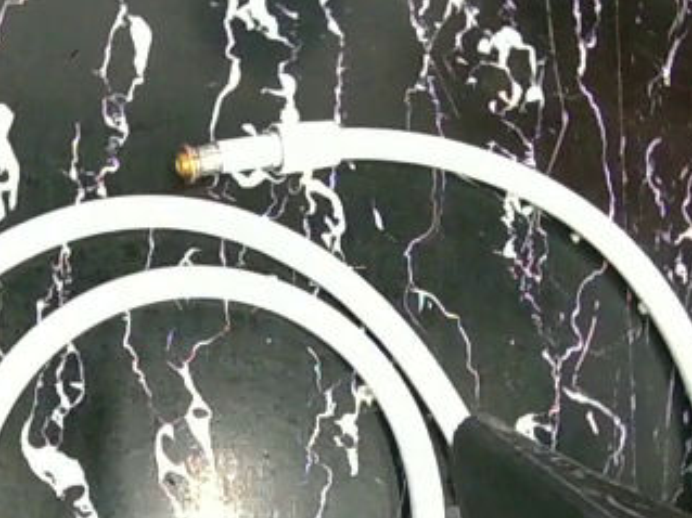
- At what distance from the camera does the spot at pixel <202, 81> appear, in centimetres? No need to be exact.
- 38 cm
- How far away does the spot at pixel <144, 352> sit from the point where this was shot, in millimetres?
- 348 mm
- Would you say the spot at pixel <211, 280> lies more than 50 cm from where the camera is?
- no
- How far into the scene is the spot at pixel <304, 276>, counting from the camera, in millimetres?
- 378 mm
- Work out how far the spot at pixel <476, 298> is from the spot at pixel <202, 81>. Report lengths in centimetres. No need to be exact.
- 16 cm
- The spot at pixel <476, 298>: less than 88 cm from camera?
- yes
